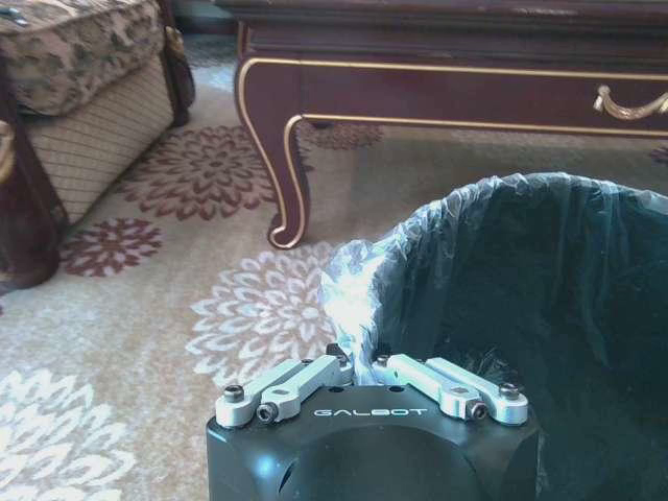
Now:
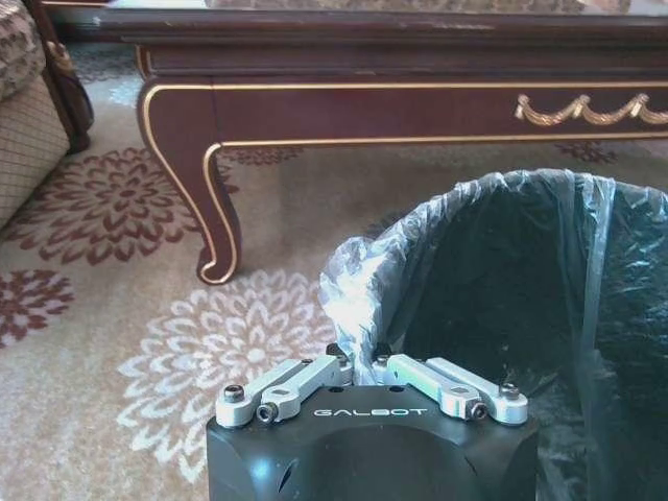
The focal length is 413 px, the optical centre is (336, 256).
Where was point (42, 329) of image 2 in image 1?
[134, 266]
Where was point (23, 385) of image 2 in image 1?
[116, 308]
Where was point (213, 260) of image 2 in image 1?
[283, 225]
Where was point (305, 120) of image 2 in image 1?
[380, 98]
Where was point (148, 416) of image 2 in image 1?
[211, 349]
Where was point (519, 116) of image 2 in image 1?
[598, 108]
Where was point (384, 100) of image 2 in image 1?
[458, 83]
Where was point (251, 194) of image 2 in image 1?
[324, 174]
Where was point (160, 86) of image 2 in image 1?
[256, 59]
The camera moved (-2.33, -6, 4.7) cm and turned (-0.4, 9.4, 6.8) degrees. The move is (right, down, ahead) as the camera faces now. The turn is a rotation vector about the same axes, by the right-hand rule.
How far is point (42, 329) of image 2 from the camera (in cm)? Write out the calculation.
Same point in image 1: (134, 266)
Lens distortion: small
With the camera's turn undone = (134, 266) rotated by (0.4, -9.4, -6.8) degrees = (45, 295)
Shift in y = 295 - 329 = -34 px
Pixels from centre = 295 - 256 = 39 px
Depth = (focal length · move down - pixels from centre · move ahead) / shift = (413 · (-6) - 39 · 4.7) / (-34) = (-2478 - 183.3) / (-34) = -2661.3 / (-34) = 78.3 cm
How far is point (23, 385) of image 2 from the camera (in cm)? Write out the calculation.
Same point in image 1: (116, 308)
Lens distortion: small
With the camera's turn undone = (116, 308) rotated by (0.4, -9.4, -6.8) degrees = (29, 343)
Shift in y = 343 - 385 = -42 px
Pixels from centre = 343 - 256 = 87 px
Depth = (focal length · move down - pixels from centre · move ahead) / shift = (413 · (-6) - 87 · 4.7) / (-42) = (-2478 - 408.9) / (-42) = -2886.9 / (-42) = 68.7 cm
